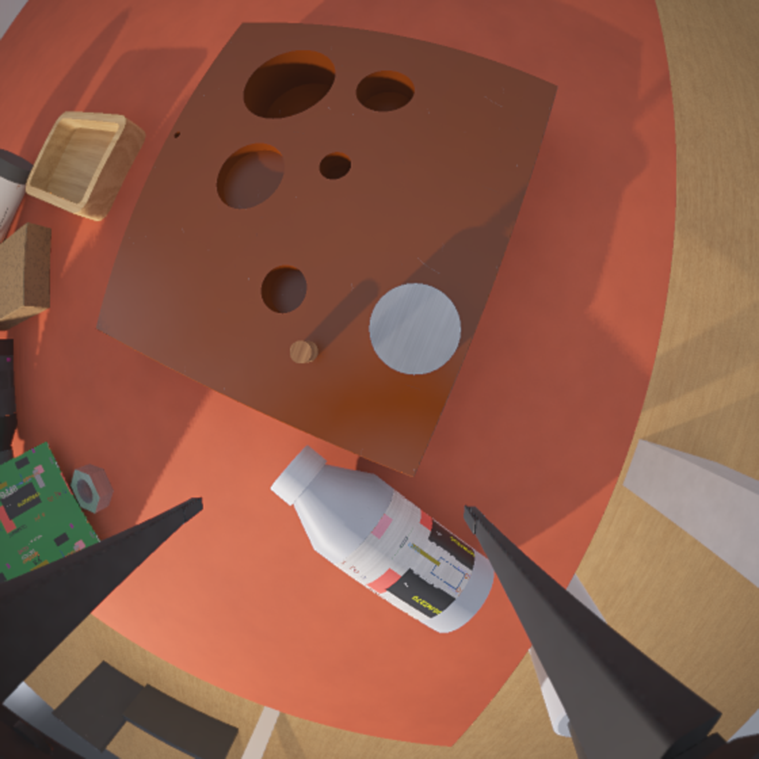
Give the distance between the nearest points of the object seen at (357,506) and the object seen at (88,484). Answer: 16cm.
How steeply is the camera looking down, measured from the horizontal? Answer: 82°.
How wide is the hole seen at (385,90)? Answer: 3cm.
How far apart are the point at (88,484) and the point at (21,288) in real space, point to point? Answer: 17cm.
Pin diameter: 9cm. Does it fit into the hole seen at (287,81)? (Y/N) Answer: N.
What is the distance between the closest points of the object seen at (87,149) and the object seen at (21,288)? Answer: 2cm.
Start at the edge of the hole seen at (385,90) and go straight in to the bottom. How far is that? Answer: 2cm.
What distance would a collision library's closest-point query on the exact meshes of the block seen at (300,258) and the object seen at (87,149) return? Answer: 7cm.
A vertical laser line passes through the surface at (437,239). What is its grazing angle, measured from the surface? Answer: 90°.
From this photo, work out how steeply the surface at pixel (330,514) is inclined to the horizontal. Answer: 30°.
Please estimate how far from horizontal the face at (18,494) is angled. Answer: 61°.
